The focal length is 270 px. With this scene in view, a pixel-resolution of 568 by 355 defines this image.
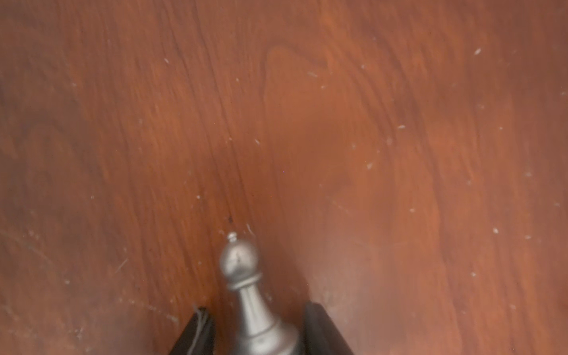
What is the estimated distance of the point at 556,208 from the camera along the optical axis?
0.114 meters

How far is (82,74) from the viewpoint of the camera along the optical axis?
8.6cm

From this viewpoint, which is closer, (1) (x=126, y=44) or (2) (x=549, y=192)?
(1) (x=126, y=44)

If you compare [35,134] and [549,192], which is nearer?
[35,134]

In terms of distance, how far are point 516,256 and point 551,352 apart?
42 mm

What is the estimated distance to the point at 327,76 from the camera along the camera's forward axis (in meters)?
0.097

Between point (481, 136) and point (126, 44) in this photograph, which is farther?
point (481, 136)

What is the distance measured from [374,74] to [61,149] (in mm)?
115

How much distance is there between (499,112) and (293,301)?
0.103 metres

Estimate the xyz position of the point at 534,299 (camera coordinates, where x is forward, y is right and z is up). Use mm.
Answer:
(118, 99, -45)

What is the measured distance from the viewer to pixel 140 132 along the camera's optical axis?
9.1 cm

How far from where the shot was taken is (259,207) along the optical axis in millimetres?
99

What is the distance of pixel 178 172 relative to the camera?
0.094 m

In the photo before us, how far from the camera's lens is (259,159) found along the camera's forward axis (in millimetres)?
97

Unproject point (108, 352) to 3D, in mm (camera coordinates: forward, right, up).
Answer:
(98, -66, -61)

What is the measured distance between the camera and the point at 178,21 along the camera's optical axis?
88mm

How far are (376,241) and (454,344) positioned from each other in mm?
52

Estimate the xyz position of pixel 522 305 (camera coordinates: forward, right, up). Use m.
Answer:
(0.117, 0.094, -0.047)

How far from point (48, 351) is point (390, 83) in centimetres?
15.7

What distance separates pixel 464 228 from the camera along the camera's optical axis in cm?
11.0

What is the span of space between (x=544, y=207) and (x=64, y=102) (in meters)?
0.184
